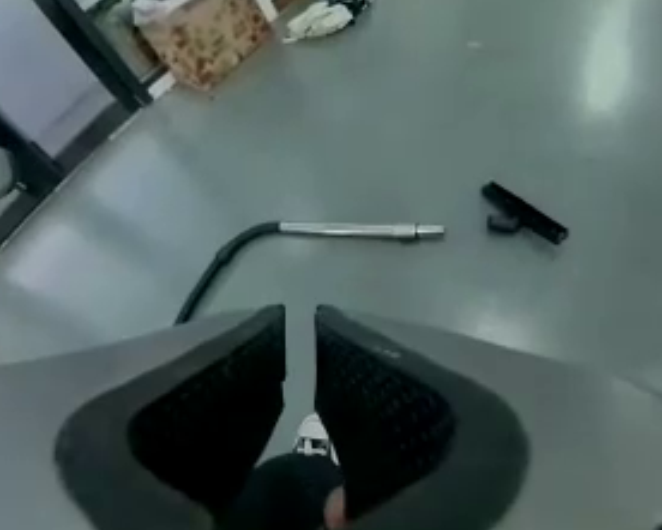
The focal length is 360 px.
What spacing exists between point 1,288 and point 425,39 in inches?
97.30

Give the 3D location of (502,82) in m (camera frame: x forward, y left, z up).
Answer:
(1.092, -0.615, 0.589)

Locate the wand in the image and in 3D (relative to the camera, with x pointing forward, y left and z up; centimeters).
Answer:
(353, 229), at (104.0, -6.5, 9.9)

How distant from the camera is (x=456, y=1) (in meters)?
1.39

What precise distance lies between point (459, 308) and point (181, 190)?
1.14m

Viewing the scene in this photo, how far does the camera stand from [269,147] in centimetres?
135.8

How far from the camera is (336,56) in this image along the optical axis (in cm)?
149.5

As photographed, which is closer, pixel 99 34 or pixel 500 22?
pixel 500 22

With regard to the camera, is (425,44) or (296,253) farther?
(425,44)

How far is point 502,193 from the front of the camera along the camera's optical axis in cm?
90.9

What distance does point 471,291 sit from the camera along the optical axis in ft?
2.87

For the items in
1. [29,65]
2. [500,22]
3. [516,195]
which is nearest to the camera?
[516,195]

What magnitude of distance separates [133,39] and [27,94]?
0.72m

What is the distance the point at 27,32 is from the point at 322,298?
199.9 cm

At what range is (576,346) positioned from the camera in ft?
2.42

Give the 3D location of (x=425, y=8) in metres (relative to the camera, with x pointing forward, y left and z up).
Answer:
(1.446, -0.500, 1.209)

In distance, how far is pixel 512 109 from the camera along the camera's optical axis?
3.402 feet

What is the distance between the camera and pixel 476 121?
1067mm
